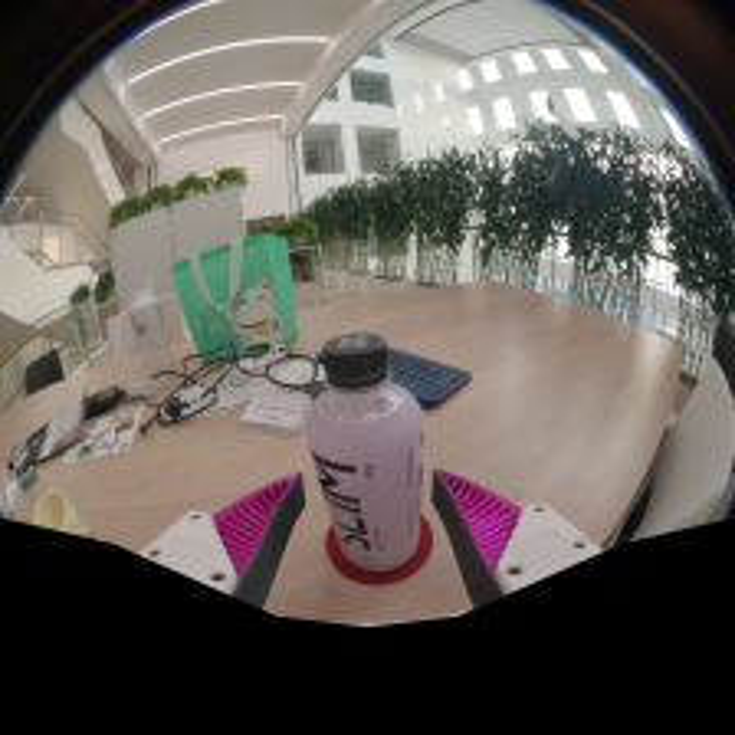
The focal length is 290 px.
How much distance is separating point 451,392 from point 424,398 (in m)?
0.047

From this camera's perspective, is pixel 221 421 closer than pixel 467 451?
No

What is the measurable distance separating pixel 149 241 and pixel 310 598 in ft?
10.348

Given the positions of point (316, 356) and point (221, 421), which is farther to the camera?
point (316, 356)

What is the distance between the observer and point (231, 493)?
0.259 meters

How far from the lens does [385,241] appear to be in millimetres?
3400

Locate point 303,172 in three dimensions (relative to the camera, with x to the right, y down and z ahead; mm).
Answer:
(-1651, -4859, 5847)

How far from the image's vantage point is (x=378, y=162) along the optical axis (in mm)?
5640

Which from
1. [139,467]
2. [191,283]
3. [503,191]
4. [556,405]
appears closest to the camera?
[139,467]

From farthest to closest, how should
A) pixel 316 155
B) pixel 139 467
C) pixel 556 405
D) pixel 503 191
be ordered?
pixel 316 155 → pixel 503 191 → pixel 556 405 → pixel 139 467

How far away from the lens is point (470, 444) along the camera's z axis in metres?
0.309

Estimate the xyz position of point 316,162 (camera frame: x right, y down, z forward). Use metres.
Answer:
(-1.316, -5.081, 5.733)

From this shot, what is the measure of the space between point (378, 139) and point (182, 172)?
5.319 meters

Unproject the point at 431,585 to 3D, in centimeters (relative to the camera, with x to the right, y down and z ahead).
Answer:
(4.7, 16.5, 16.3)

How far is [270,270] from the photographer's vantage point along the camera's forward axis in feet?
1.834

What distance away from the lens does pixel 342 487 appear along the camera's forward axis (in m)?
0.140

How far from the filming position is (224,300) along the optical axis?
548mm

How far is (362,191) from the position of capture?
342.6cm

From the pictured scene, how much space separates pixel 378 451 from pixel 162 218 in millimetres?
3155

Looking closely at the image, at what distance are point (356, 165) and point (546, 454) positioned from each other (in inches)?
292.91

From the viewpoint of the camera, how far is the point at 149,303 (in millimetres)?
480

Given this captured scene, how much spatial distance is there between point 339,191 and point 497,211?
8.784 ft

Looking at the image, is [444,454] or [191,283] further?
[191,283]
